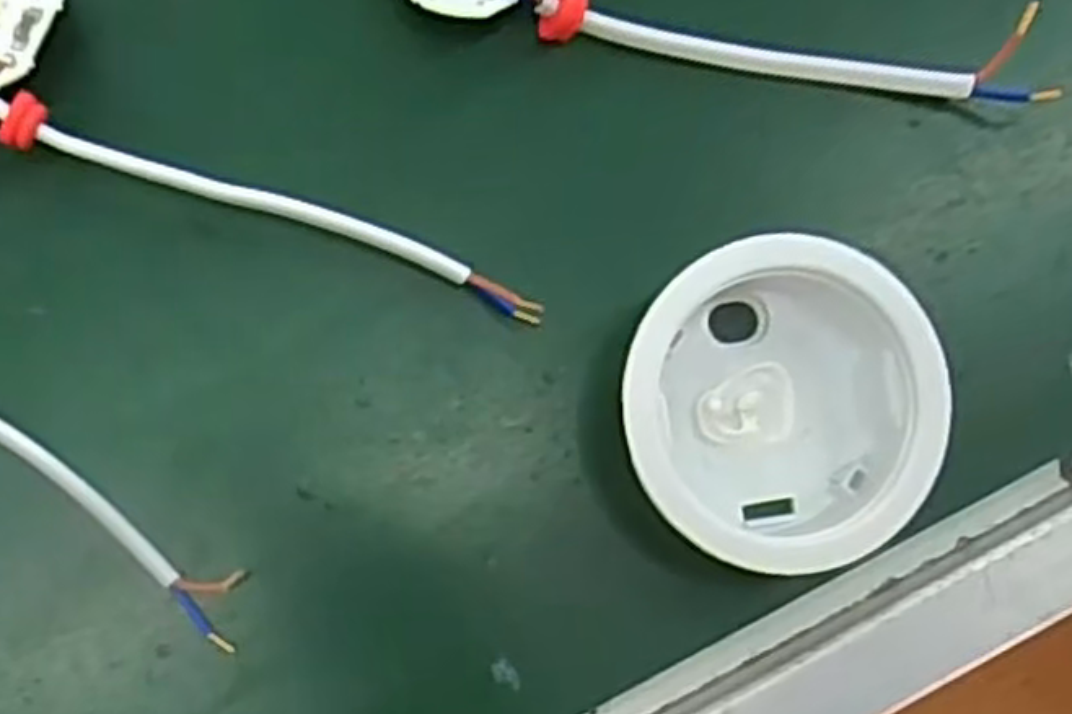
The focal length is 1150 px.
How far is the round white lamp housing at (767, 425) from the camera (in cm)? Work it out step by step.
Endpoints: (786, 233), (786, 577)
Physical span ~ 7.8 cm
Span in the image = 577 - 233 = 344 px
Distance from the camera = focal length * physical span / span in the image = 1150 * 7.8 / 344 = 26.1 cm
